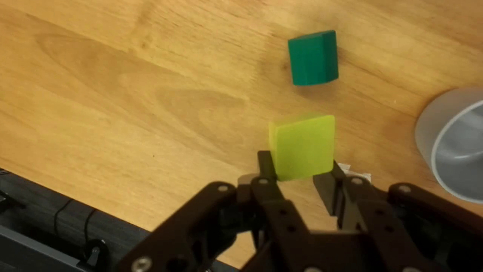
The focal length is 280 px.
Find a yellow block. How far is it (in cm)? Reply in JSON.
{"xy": [305, 147], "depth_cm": 14.4}
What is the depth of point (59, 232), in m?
1.541
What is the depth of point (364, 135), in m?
0.270
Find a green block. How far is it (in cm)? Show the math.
Position in the image: (314, 58)
Edge pixels: (311, 34), (317, 84)
Size in the image = √((317 − 311)² + (84 − 34)²) = 50 px
Actual size ≈ 3.9 cm
Distance from the camera = focal length × actual size ÷ size in the image = 280 × 3.9 ÷ 50 = 21.8 cm
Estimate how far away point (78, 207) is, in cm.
144.9
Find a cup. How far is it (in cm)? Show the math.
Position in the image: (434, 126)
Edge pixels: (448, 91), (448, 192)
Size in the image = 192 − 91 = 101 px
Actual size ≈ 8.2 cm
Distance from the camera = focal length × actual size ÷ size in the image = 280 × 8.2 ÷ 101 = 22.7 cm
